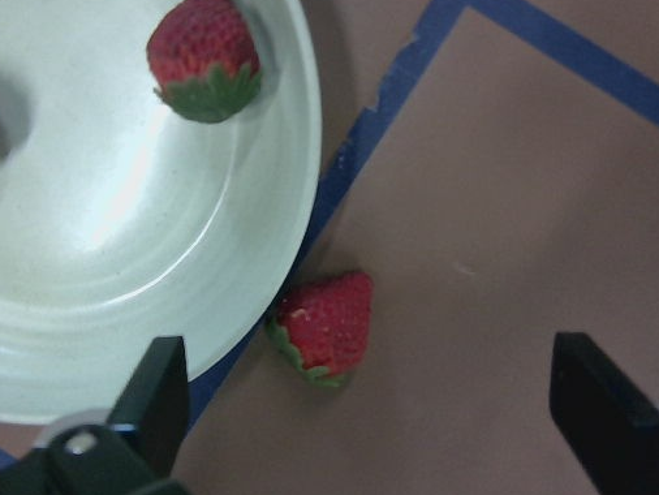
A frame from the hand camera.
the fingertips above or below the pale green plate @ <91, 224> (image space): below
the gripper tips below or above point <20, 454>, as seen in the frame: above
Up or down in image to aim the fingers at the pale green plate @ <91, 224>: up
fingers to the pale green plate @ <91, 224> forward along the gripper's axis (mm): 47
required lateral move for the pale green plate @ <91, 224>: left
